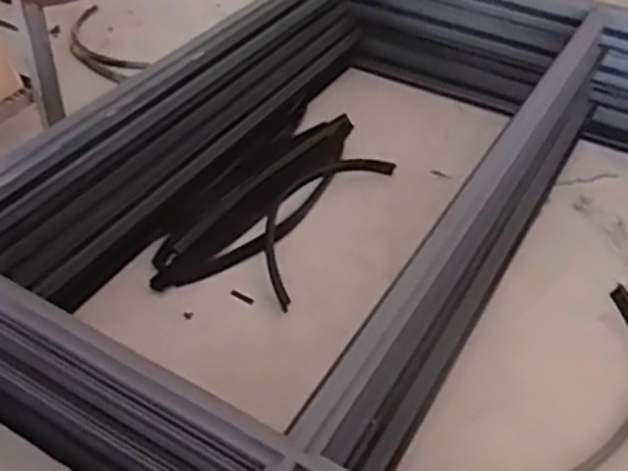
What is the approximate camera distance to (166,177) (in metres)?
1.318

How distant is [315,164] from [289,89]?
214 mm

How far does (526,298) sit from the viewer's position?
1.181 meters

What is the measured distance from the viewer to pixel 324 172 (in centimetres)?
147.2

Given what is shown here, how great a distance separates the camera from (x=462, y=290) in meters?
1.011

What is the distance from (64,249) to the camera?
1.162 meters

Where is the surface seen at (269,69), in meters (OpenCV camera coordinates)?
(-0.093, -0.350, 1.512)

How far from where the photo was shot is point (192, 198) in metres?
1.394

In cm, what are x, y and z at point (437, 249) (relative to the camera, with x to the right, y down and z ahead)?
(15.6, 1.7, 92.1)

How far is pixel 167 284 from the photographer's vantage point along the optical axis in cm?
126.5

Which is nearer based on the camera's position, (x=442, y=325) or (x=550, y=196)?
(x=442, y=325)

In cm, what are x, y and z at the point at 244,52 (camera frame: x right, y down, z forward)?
(-13.8, -36.2, 141.8)

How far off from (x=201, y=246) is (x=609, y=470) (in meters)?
0.756

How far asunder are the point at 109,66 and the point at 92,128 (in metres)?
0.935

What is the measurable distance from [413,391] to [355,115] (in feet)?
2.682

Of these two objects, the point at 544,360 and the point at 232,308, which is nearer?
the point at 544,360

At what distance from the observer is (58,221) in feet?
3.723

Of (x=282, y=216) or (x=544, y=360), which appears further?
(x=282, y=216)

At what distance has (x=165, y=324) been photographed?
1215 mm

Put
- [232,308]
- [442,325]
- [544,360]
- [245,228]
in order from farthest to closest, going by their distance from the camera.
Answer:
1. [245,228]
2. [232,308]
3. [544,360]
4. [442,325]

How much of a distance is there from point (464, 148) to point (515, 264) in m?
0.413

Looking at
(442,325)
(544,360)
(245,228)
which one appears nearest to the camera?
(442,325)

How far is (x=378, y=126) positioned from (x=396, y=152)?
0.099 meters
